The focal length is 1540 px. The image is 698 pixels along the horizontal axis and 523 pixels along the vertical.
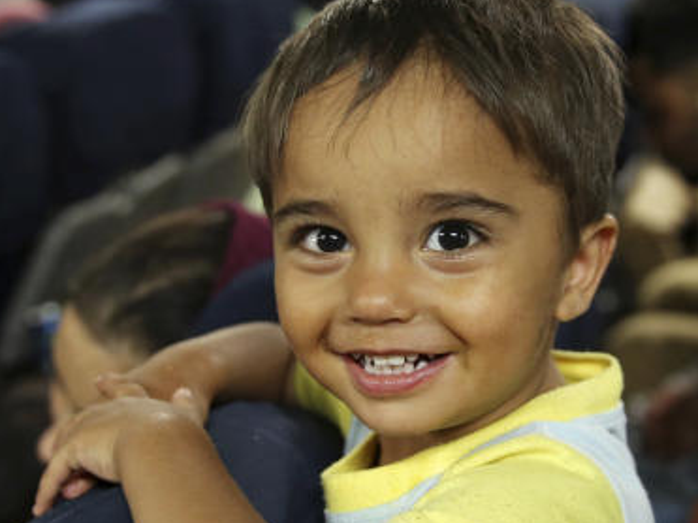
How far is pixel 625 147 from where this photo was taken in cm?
372

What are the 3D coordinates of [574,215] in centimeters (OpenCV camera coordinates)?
(13, -3, 91)

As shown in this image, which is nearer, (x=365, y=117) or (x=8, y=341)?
(x=365, y=117)

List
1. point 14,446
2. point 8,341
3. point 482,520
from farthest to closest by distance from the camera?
point 8,341
point 14,446
point 482,520

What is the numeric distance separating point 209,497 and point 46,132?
2215mm

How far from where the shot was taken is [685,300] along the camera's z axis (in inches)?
142

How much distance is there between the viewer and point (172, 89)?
342cm

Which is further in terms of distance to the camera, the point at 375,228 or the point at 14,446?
the point at 14,446

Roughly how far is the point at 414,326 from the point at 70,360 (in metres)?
0.46

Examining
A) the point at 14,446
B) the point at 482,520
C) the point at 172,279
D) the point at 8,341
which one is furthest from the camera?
the point at 8,341

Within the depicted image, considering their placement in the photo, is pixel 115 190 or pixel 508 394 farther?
pixel 115 190

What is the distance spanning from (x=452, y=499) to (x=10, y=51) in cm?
225

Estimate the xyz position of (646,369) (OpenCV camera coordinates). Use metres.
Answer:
(0.65, 0.24, 3.32)

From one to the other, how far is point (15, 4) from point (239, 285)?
4682 millimetres

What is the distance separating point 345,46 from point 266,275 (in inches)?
13.6

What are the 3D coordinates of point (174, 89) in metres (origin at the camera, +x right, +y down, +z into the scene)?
(-0.38, -0.38, 3.44)

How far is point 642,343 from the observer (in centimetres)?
337

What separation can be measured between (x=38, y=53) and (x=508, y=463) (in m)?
2.23

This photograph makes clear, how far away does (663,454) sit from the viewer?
2926 mm

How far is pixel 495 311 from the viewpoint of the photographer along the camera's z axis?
2.85ft

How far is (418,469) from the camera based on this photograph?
2.90 ft

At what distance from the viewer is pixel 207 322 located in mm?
1139

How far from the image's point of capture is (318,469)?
96 cm
